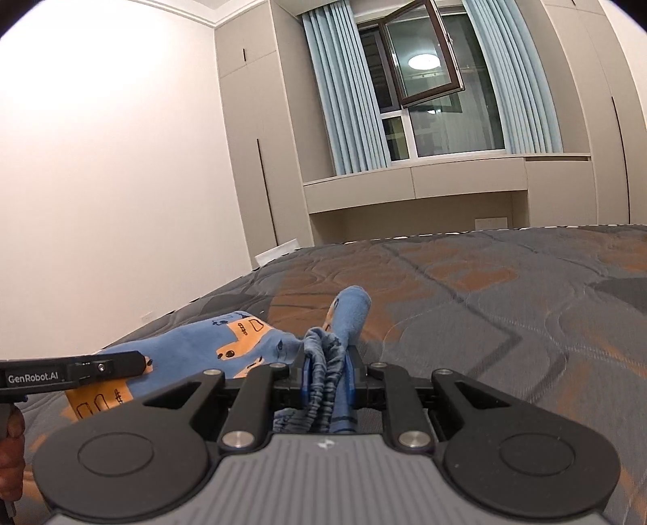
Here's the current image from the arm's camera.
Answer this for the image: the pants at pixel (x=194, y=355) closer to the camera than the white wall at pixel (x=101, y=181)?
Yes.
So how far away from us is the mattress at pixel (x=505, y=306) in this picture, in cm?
About 45.7 centimetres from the camera.
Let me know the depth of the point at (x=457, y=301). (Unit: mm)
Depth: 526 millimetres.
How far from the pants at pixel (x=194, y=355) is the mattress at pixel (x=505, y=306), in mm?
Roughly 481 millimetres in a straight line.
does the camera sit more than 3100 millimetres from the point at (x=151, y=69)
No.
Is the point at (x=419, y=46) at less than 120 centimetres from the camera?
No.
